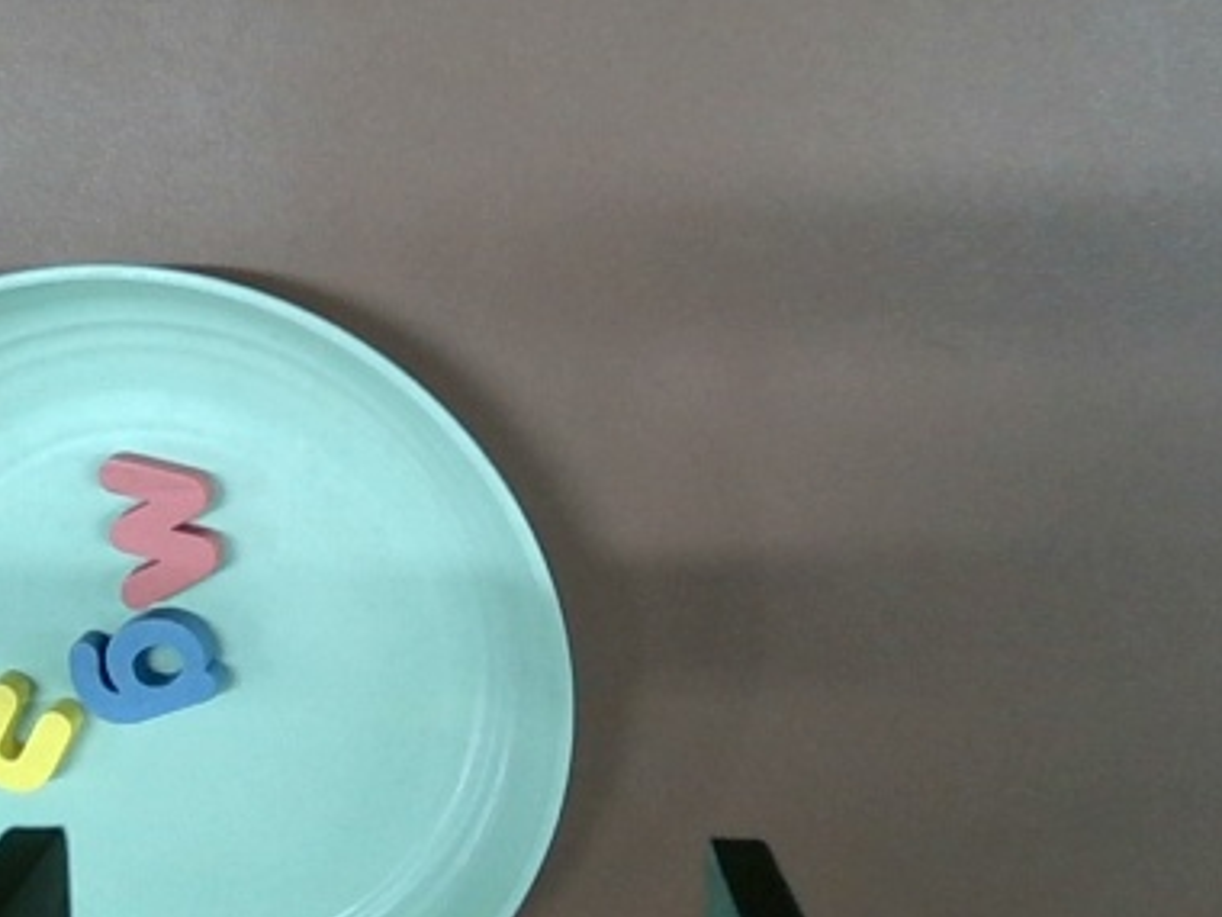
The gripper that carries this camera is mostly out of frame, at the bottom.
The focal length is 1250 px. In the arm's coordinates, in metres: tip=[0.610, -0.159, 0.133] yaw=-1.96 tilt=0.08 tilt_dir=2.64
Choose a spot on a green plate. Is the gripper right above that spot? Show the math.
Green plate: at (397, 619)
Going straight down, the gripper lands at: (428, 610)
Gap right in the picture ≈ -0.007 m
Gap up in the picture ≈ -0.003 m
Picture right, in the arm's axes = (cos(yaw), sin(yaw)) = (cos(-1.96), sin(-1.96)) = (-0.379, -0.925)
Picture up, in the arm's axes = (-sin(yaw), cos(yaw)) = (0.925, -0.379)
Move = gap right × picture right + gap up × picture up = -0.007 × (-0.379, -0.925) + (-0.003) × (0.925, -0.379) = (0.000, 0.008) m
Target = tip + move = (0.610, -0.159) + (0.000, 0.008) = (0.610, -0.151) m
Length of the move = √(0.000² + 0.008²) = 0.008 m
Lined up (within 0.02 m)? 0.008 < 0.02, so yes
